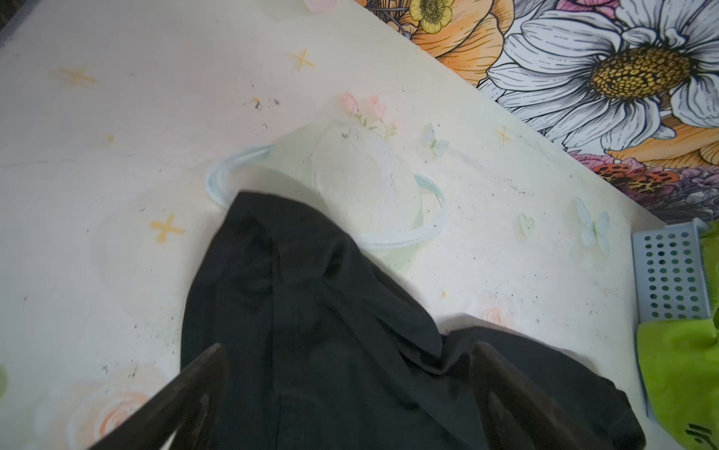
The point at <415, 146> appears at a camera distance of 33.5 cm.
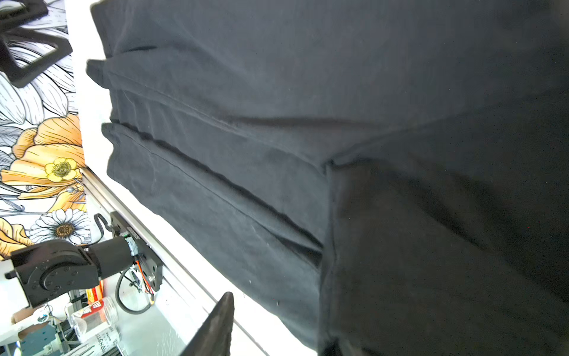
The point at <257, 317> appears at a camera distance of 22.9 cm.
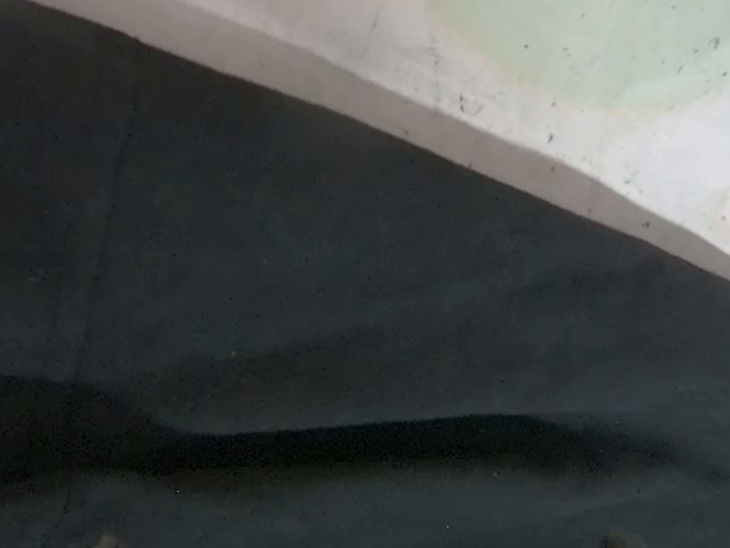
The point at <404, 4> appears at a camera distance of 15.1 cm.
